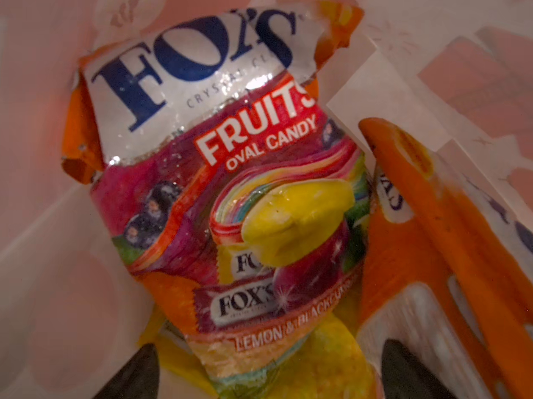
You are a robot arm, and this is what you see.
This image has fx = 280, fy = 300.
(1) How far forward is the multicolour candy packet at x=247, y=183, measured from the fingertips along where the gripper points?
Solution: 1.6 cm
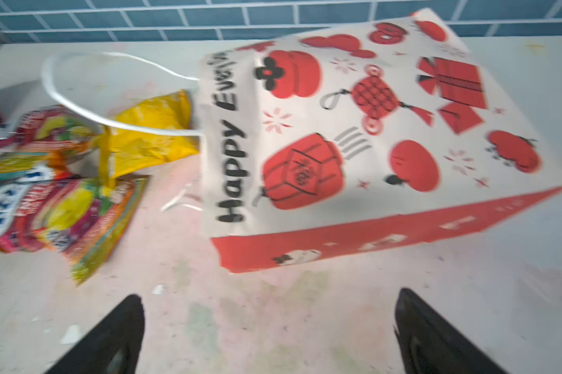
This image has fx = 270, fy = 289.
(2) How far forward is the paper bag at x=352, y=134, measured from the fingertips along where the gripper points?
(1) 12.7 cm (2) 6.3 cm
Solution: 1
